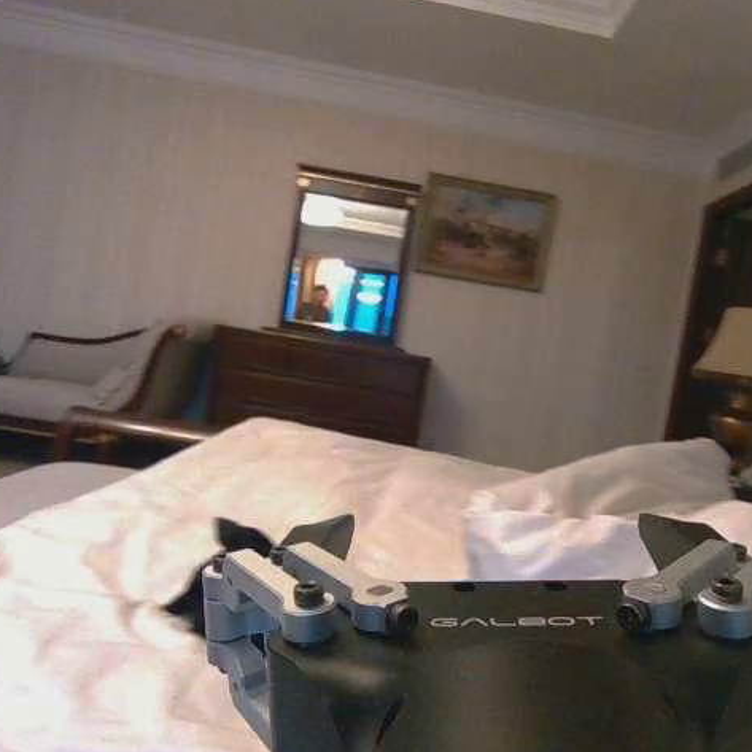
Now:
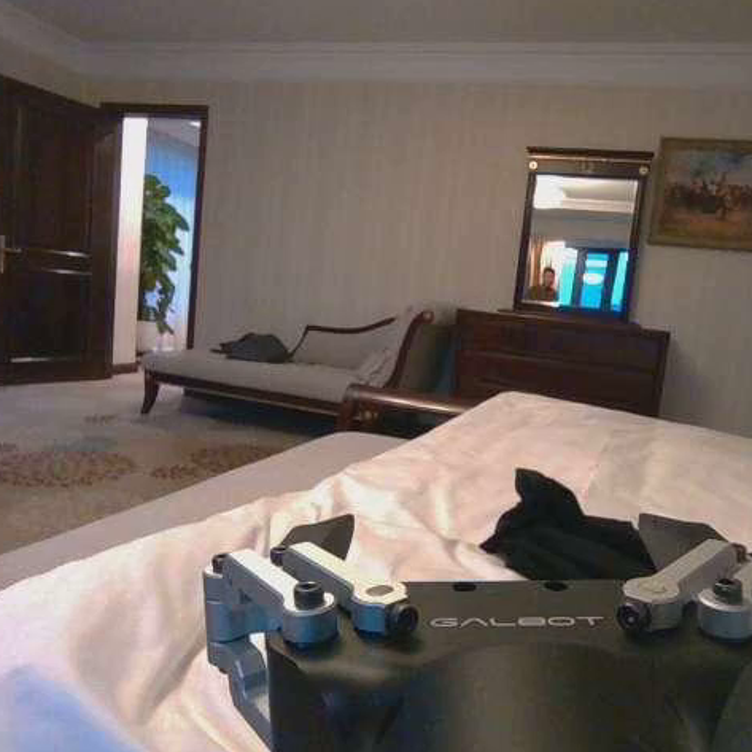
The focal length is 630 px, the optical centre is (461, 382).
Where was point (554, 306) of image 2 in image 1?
[321, 326]
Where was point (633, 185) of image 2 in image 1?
[402, 214]
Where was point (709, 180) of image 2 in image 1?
[471, 218]
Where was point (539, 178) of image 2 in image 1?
[309, 196]
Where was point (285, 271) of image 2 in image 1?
[3, 267]
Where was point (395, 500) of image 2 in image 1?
[79, 555]
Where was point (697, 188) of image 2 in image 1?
[460, 224]
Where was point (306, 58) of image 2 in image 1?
[38, 23]
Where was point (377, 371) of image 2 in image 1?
[116, 388]
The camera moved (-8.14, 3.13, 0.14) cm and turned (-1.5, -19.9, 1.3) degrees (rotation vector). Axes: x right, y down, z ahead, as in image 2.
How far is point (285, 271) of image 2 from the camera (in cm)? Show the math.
Match in image 1: (3, 267)
Lens distortion: small
Corrected for the turn = (3, 267) rotated by (1.5, 19.9, -1.3) degrees = (276, 276)
Parallax in x = 276 - 285 = -9 px, too small to triangulate
Depth ≈ 428.2 cm
